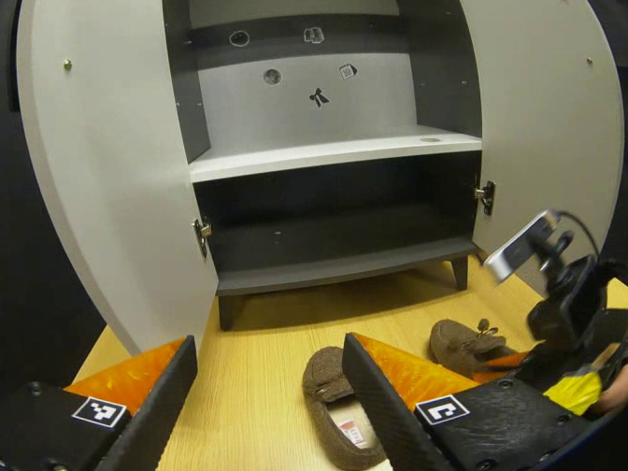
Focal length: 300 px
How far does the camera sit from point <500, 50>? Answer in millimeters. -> 266
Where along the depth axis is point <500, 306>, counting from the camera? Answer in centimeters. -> 45.3
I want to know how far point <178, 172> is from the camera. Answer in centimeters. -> 32.5
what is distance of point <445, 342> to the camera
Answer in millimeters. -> 356
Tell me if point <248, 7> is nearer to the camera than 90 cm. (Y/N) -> Y.
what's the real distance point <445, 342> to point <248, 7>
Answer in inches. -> 30.6
